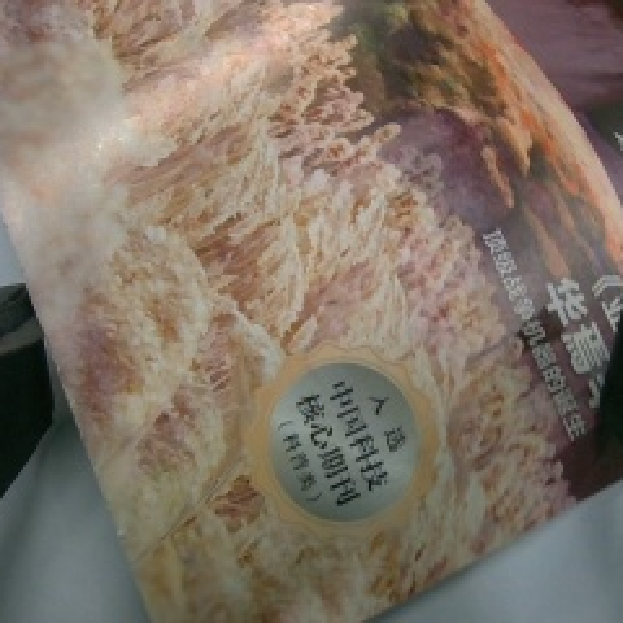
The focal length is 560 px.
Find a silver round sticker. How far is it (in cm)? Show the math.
Location: (346, 439)
Edge pixels: (345, 364), (345, 520)
Apparent size = 520 - 364 = 156 px
Actual size: about 2.3 cm
Distance = focal length * actual size / apparent size = 560 * 2.3 / 156 = 8.3 cm
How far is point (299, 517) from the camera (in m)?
0.081
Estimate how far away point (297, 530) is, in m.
0.081
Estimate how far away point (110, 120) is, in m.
0.086
